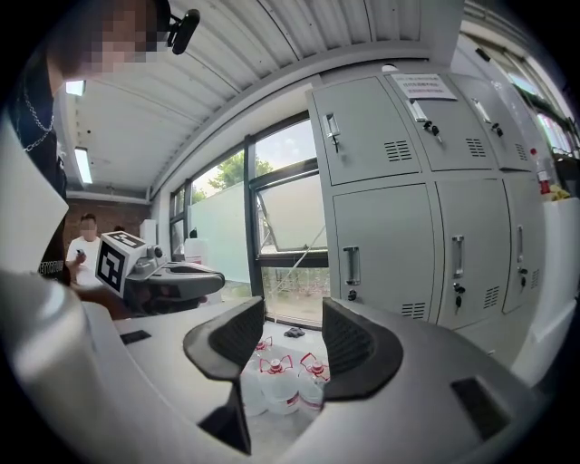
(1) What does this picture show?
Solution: A fisheye view past two dark gripper jaws shows clear jugs on the floor, grey lockers on the right, windows in the middle and people on the left.
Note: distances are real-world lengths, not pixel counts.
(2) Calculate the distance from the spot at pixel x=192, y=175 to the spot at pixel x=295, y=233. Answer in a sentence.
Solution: The distance separating the spot at pixel x=192, y=175 and the spot at pixel x=295, y=233 is roughly 2.32 metres.
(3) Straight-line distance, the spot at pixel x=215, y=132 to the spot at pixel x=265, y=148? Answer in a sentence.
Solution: The real-world distance between the spot at pixel x=215, y=132 and the spot at pixel x=265, y=148 is approximately 0.70 metres.
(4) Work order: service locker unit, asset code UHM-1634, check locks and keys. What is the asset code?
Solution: UHM-1634
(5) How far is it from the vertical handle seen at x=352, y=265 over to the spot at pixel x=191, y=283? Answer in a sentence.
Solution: The distance of the vertical handle seen at x=352, y=265 from the spot at pixel x=191, y=283 is about 0.36 metres.
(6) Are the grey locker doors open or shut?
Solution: Shut
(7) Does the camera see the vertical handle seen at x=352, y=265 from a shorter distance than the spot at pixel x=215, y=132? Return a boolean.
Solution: true
